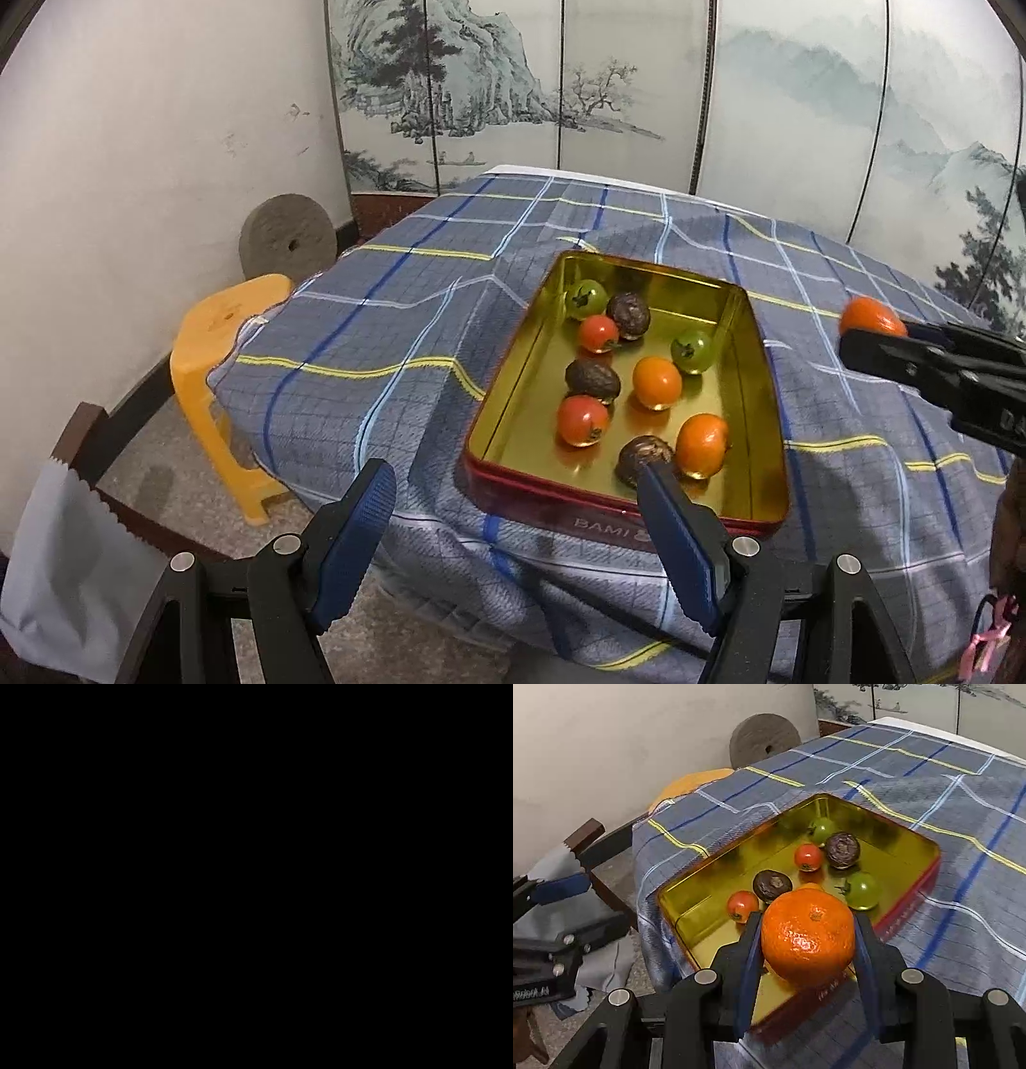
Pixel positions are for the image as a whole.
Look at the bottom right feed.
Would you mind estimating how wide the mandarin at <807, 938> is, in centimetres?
3.8
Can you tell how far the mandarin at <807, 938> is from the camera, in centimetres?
10.0
